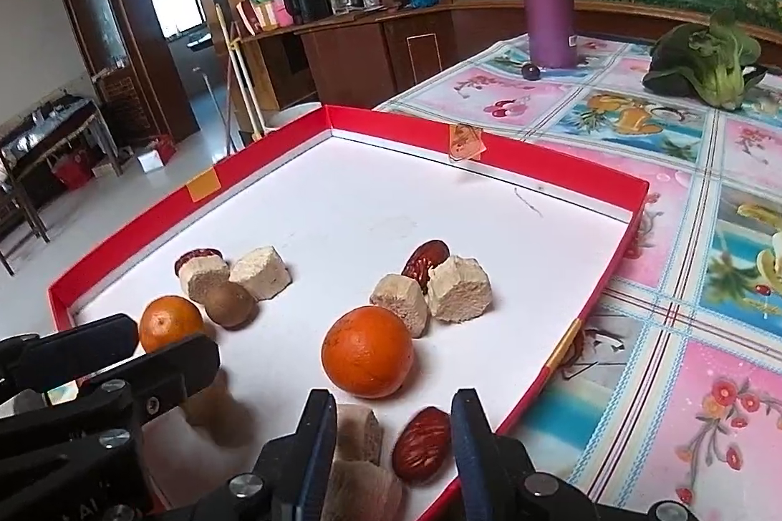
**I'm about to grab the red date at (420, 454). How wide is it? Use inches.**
0.6 inches or so.

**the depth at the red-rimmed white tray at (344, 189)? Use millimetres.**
289 millimetres from the camera.

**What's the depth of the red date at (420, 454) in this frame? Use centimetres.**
Somewhere near 13.2 centimetres.

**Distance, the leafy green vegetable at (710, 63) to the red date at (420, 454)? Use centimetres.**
~42.8 centimetres

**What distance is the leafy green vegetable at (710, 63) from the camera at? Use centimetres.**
About 29.7 centimetres.

